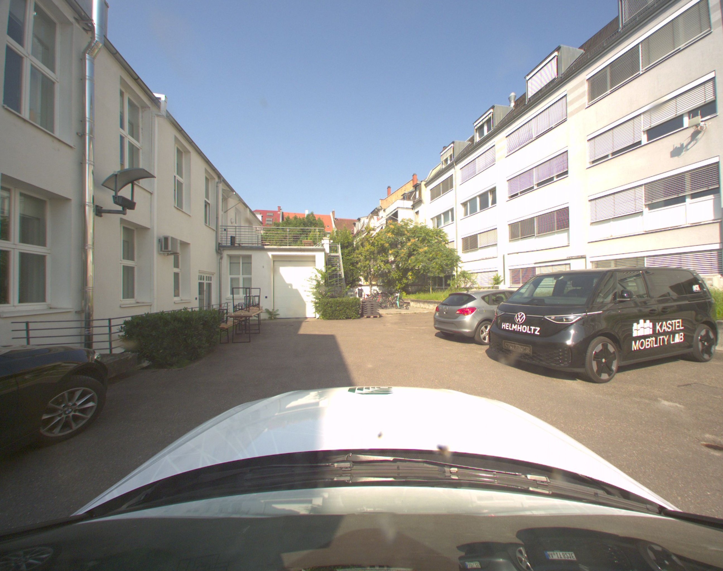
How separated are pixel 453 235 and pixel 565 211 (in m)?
8.75

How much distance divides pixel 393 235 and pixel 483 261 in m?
7.39

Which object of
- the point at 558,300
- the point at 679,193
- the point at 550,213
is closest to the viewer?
the point at 558,300

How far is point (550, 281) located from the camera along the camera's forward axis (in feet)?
17.5

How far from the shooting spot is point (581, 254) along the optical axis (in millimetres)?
14057

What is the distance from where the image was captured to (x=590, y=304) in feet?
14.7

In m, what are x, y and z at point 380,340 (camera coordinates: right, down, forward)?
(0.42, 1.64, 7.98)

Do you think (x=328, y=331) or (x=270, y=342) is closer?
(x=270, y=342)

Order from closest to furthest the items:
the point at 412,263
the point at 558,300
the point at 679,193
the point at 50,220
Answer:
the point at 558,300
the point at 50,220
the point at 679,193
the point at 412,263

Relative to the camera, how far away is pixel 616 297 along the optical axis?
470cm

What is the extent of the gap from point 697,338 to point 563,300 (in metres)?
3.09

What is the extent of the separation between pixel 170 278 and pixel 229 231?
18.9ft

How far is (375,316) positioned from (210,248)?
363 inches

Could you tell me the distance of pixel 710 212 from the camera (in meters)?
9.89

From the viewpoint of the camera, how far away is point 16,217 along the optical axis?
5.26 m

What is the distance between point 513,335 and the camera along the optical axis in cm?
503

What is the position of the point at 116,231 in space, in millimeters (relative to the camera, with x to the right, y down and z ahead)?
(-6747, -1391, 7297)

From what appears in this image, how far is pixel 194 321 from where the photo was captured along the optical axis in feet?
17.9

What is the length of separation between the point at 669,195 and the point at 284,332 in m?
16.7

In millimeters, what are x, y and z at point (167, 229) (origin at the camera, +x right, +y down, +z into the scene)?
(-7234, -1963, 9829)

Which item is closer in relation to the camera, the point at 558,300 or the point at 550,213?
the point at 558,300

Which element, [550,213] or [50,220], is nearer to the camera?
[50,220]

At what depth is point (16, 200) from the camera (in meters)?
5.28
